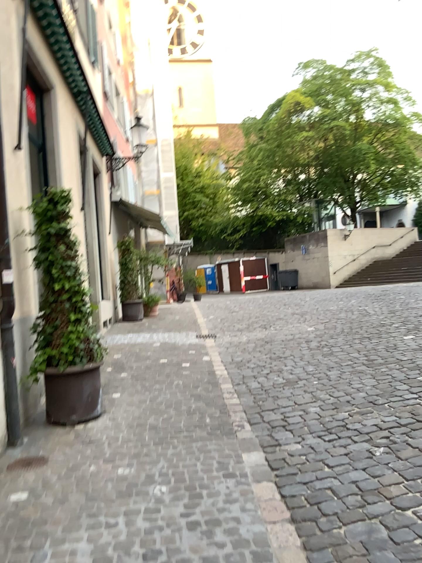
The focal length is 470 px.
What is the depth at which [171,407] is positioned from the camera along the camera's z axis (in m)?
4.49

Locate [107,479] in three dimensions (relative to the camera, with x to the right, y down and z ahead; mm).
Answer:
(-686, 1315, 3080)

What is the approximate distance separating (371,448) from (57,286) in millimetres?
2974

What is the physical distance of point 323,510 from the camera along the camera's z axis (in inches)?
102

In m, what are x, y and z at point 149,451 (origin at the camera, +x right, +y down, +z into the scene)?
(-0.47, 1.28, 3.51)

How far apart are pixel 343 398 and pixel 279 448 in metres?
1.24

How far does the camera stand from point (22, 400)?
4.34 meters

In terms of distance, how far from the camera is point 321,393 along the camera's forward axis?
462cm

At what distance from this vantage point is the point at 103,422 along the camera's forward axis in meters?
4.16

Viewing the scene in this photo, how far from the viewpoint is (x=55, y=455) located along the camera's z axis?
11.5 feet

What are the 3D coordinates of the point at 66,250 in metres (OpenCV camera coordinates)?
(-1.37, -0.27, 4.40)

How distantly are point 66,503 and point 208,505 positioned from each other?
0.86m

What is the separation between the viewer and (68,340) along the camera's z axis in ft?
13.9

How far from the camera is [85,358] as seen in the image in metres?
4.34

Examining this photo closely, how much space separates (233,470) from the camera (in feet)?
10.3

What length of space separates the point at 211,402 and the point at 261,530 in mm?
2166

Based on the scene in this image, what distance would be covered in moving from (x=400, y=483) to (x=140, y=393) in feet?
9.42
